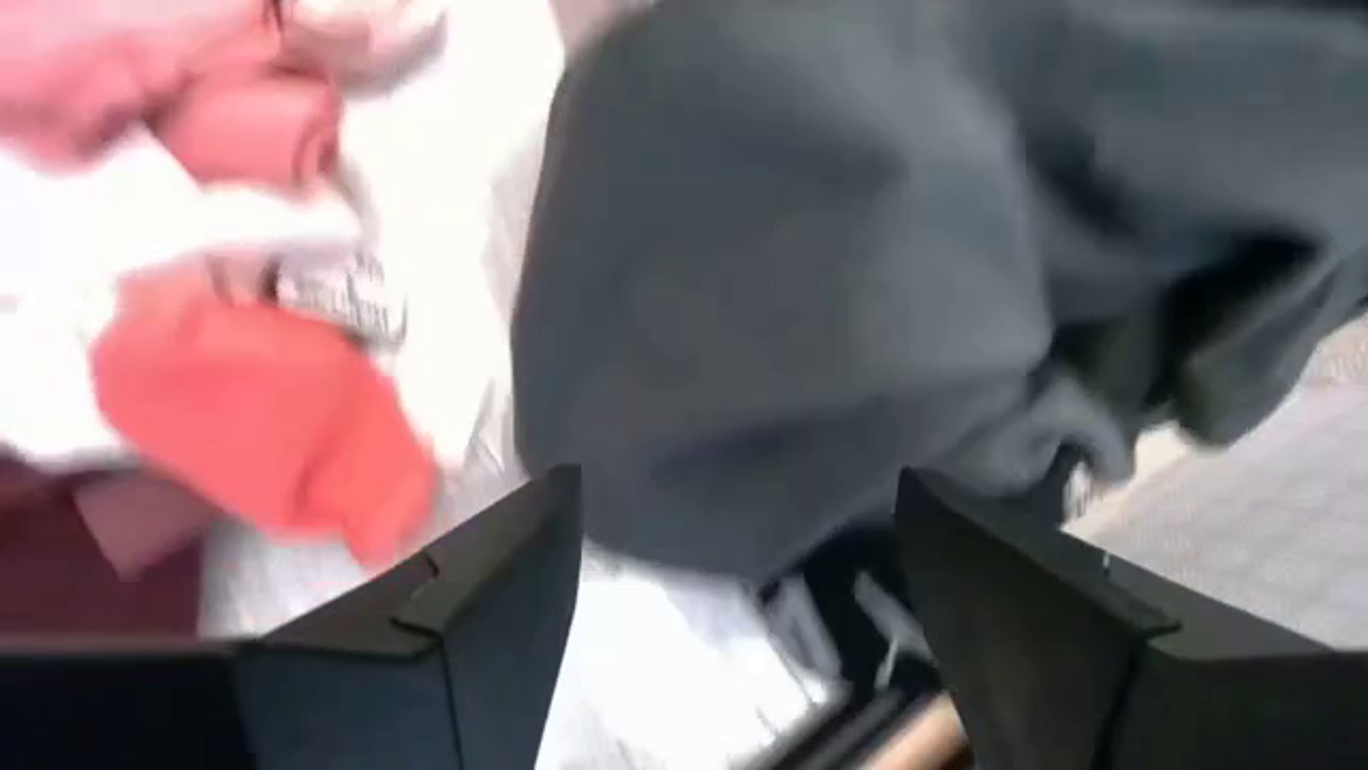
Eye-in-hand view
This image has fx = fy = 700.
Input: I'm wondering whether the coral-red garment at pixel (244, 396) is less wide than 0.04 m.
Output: nope
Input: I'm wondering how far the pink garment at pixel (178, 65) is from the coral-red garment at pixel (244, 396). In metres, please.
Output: about 0.127 m
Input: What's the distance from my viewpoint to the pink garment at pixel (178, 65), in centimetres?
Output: about 25.4 cm
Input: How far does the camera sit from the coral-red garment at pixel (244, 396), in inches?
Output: about 9.5 in
